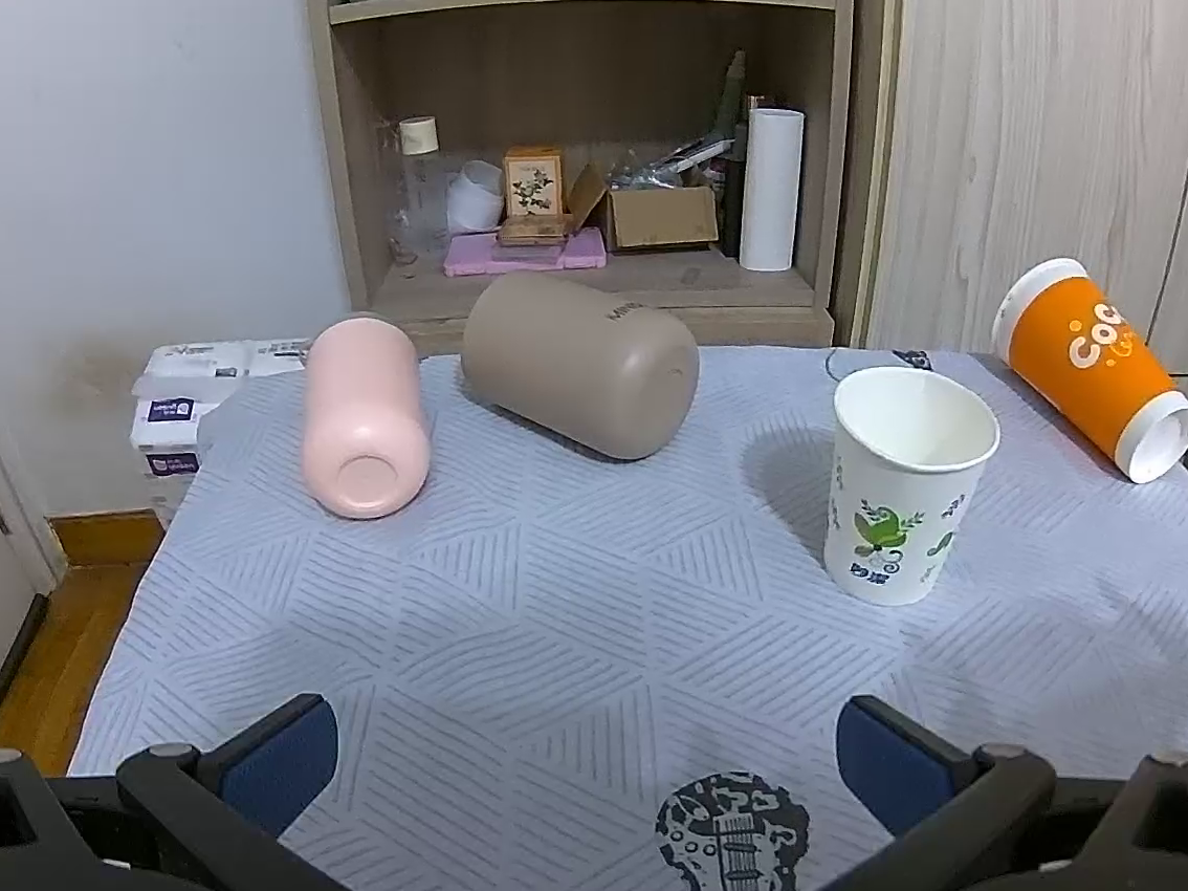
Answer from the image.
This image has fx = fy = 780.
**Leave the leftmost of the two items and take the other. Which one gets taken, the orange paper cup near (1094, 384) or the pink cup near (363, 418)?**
The orange paper cup

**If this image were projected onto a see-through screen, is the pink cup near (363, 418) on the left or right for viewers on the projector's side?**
Left

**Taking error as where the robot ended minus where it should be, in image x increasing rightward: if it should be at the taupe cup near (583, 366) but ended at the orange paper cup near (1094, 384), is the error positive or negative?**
Positive

